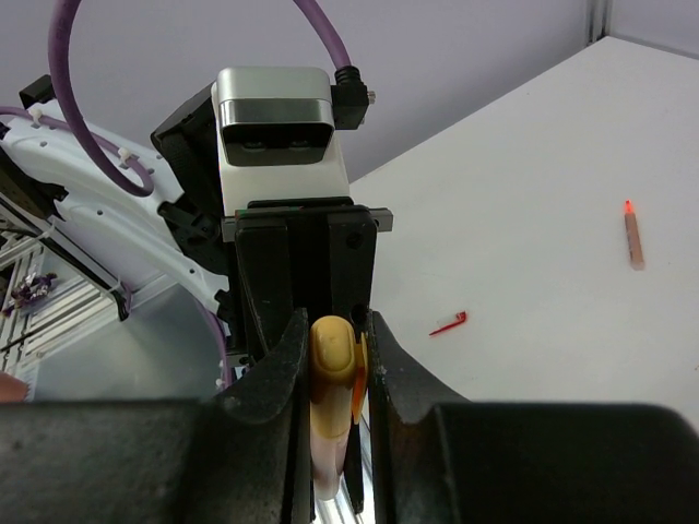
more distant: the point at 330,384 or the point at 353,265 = The point at 353,265.
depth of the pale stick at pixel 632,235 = 49.2cm.
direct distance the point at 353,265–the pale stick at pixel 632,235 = 45.2cm.
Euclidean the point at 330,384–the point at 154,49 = 61.0cm.
